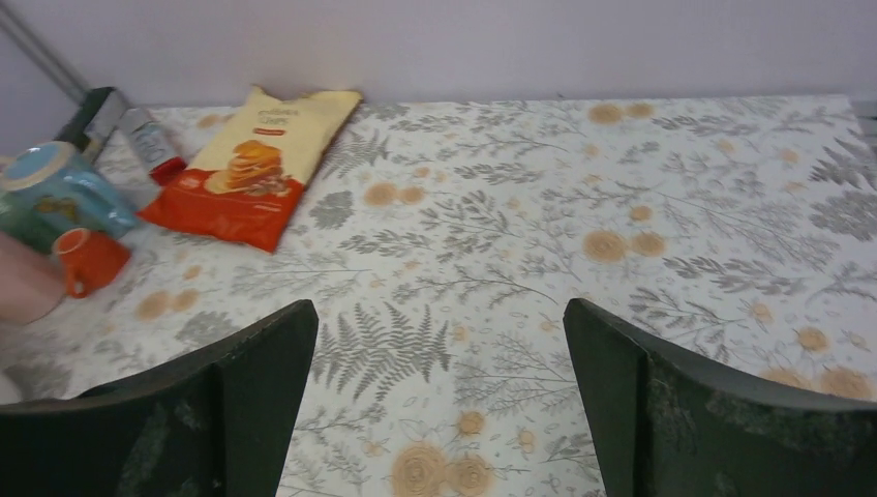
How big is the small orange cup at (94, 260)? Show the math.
Actual span ≈ 7.1 cm
Opposite edges: (83, 227), (103, 285)
Apparent span = √((103 - 83)² + (285 - 227)²) = 61 px
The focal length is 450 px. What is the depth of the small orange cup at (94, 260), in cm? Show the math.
Distance = focal length × actual span / apparent span = 450 × 7.1 / 61 = 52.4 cm
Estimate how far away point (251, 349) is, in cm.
10.0
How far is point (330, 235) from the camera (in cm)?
51.6
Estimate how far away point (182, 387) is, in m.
0.077
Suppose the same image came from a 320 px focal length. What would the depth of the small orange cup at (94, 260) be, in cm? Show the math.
Distance = focal length × actual span / apparent span = 320 × 7.1 / 61 = 37.2 cm
